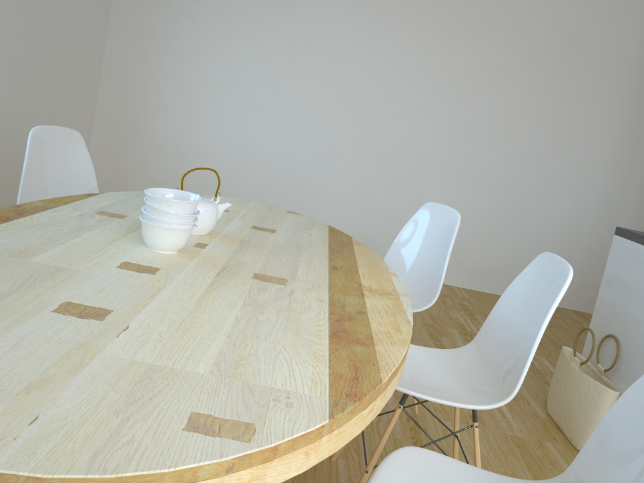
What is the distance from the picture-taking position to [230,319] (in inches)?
47.4

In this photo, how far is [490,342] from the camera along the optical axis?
196 centimetres

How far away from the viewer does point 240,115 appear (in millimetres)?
4914

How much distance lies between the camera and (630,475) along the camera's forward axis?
1.06 metres

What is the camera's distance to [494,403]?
65.2 inches

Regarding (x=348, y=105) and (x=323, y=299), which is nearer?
(x=323, y=299)

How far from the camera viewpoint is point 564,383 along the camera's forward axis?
2.75 meters

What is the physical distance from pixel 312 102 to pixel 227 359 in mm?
4102

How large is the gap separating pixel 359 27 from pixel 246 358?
4238 millimetres

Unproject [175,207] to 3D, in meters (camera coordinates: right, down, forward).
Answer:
(-0.38, -0.09, 1.53)

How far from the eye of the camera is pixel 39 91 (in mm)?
3918

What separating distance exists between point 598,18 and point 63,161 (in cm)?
428

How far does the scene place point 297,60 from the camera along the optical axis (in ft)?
15.8

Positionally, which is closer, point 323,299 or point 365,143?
point 323,299

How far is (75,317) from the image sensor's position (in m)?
1.05

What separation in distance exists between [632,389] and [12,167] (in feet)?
12.4

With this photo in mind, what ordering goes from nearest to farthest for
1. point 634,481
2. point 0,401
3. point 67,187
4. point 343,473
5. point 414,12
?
point 0,401 < point 634,481 < point 343,473 < point 67,187 < point 414,12

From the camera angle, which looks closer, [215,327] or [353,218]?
[215,327]

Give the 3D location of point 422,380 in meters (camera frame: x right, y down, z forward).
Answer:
(0.31, 0.42, 1.83)

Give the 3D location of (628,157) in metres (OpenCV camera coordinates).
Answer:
(2.59, -0.71, 4.95)

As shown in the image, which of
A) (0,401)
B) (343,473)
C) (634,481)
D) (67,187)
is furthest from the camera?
(67,187)

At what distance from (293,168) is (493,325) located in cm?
325

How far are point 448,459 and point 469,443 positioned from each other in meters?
1.20
